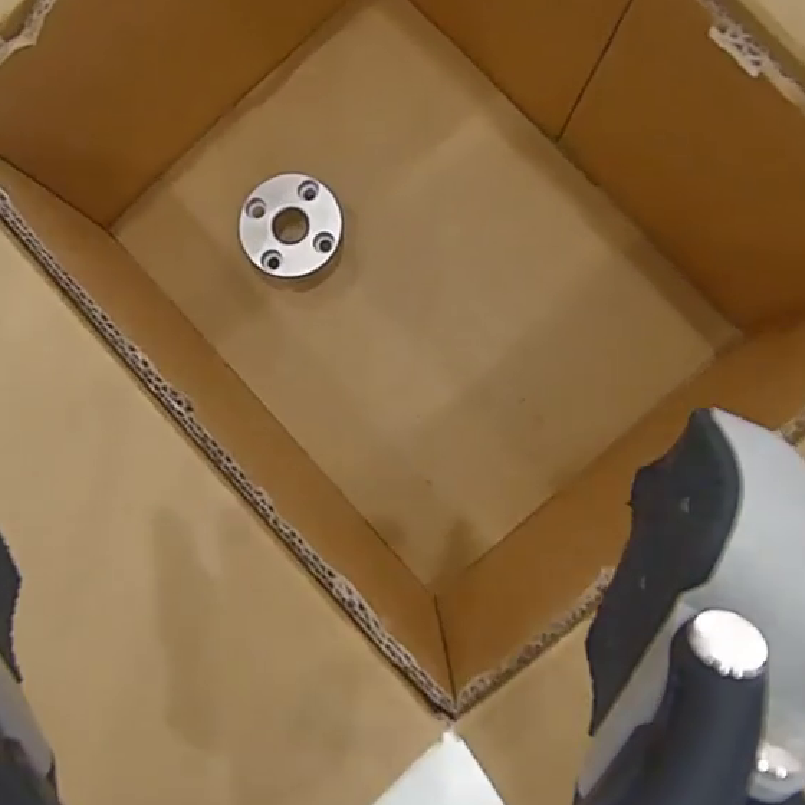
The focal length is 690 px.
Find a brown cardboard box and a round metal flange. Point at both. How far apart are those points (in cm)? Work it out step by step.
Brown cardboard box: at (687, 45), depth ≈ 24.1 cm
Round metal flange: at (291, 224), depth ≈ 38.1 cm
Difference across the image ≈ 15.8 cm
Depth difference = 38.1 − 24.1 = 14.0 cm
Distance = √(difference across the image² + depth difference²) = √(15.8² + 14.0²) = 21.1 cm
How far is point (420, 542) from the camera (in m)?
0.381
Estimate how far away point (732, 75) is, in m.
0.235
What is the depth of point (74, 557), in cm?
22.7
